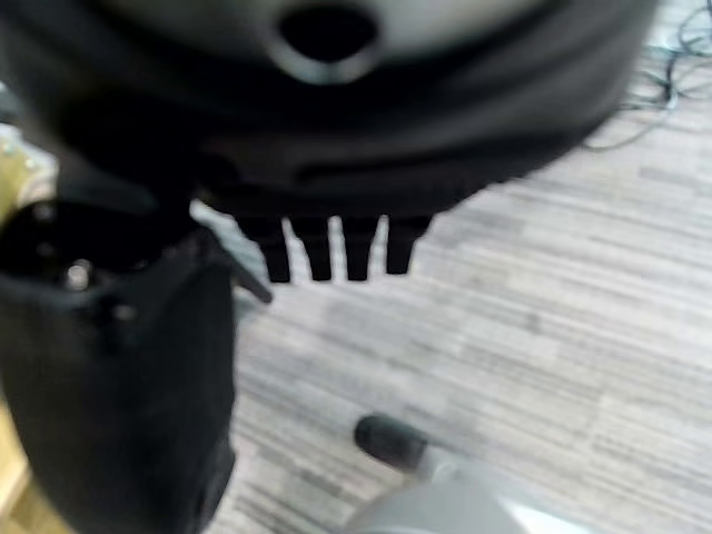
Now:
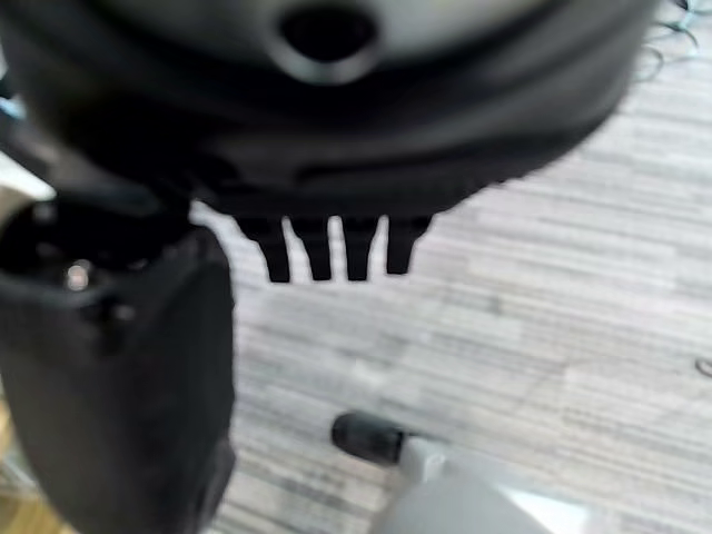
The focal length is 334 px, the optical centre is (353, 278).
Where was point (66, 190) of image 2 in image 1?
on the gripper
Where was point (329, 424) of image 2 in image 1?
[353, 424]
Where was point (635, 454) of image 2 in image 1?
[666, 490]
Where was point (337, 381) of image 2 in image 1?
[365, 382]
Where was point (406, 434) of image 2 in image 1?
[429, 443]
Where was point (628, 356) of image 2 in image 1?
[669, 389]
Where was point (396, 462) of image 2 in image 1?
[415, 468]
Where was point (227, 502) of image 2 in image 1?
[250, 486]
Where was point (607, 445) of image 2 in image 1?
[638, 478]
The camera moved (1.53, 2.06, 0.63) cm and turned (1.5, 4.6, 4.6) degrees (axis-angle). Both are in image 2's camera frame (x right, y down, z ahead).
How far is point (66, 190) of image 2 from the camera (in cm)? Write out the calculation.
In image 1: it moves with the camera, so can't triangulate
Depth by eye ≈ 6.6 cm
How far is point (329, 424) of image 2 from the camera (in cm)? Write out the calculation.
In image 1: (353, 424)
Lens distortion: small
Without the rotation = (353, 424) rotated by (-1.5, -4.6, -4.6) degrees = (338, 435)
Shift in y = 435 - 424 = 11 px
Pixels from centre = 435 - 278 = 157 px
Depth = (focal length × move down - pixels from centre × move ahead) / shift = (334 × 2.06 - 157 × 0.63) / 11 = (688.04 - 98.91) / 11 = 589.13 / 11 = 53.6 cm
